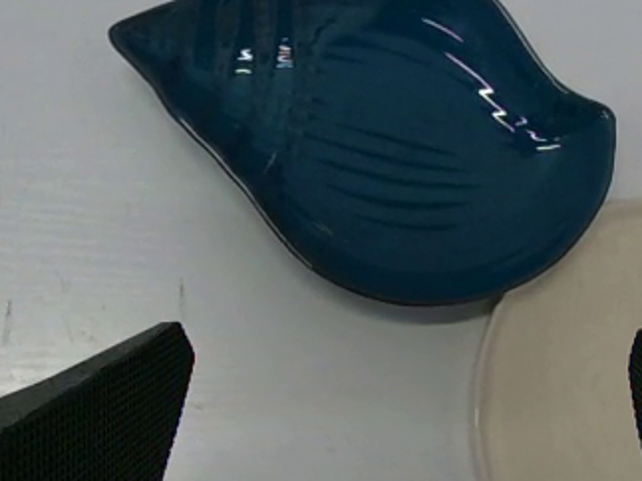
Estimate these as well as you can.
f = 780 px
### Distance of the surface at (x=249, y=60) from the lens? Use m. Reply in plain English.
The estimated depth of the surface at (x=249, y=60) from the camera is 0.338 meters.

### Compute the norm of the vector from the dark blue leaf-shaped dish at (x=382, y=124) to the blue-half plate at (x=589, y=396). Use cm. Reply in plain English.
The real-world distance between the dark blue leaf-shaped dish at (x=382, y=124) and the blue-half plate at (x=589, y=396) is approximately 15.2 centimeters.

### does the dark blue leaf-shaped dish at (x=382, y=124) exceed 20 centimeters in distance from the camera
yes

